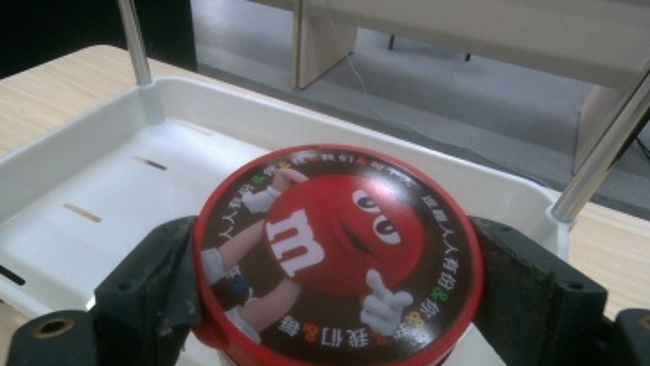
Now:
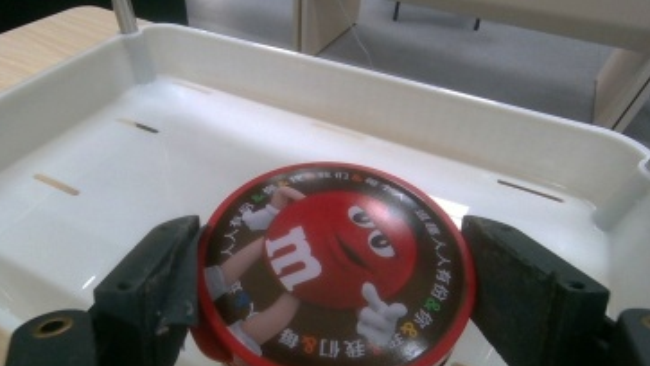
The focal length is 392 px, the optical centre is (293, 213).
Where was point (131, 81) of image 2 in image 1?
[144, 123]
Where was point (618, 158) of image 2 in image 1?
[536, 203]
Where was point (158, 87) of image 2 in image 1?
[166, 128]
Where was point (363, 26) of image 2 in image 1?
[359, 54]
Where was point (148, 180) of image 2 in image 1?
[157, 210]
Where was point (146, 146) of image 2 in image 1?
[156, 180]
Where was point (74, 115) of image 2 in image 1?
[96, 153]
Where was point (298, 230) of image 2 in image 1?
moved
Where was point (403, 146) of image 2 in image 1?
hidden
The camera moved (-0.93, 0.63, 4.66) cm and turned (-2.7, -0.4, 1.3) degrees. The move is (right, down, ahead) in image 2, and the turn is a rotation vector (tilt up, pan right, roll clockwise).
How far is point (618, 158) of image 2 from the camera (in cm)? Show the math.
In image 1: (536, 203)
Lens distortion: small
Without the rotation = (536, 203) rotated by (2.7, 0.4, -1.3) degrees = (540, 179)
Parallax in x = 540 - 618 = -78 px
Pixels from centre = 540 - 293 = 247 px
Depth = (focal length * move right - pixels from centre * move ahead) / parallax = (392 * (-0.93) - 247 * 4.66) / (-78) = (-364.56 - 1151.02) / (-78) = -1515.58 / (-78) = 19.4 cm
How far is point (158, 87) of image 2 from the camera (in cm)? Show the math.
In image 1: (166, 128)
Lens distortion: small
Without the rotation = (166, 128) rotated by (2.7, 0.4, -1.3) degrees = (165, 112)
Parallax in y = 112 - 87 = 25 px
Pixels from centre = 112 - 213 = -101 px
Depth = (focal length * move down - pixels from centre * move ahead) / parallax = (392 * 0.63 - (-101) * 4.66) / 25 = (246.96 - (-470.66)) / 25 = 717.62 / 25 = 28.7 cm
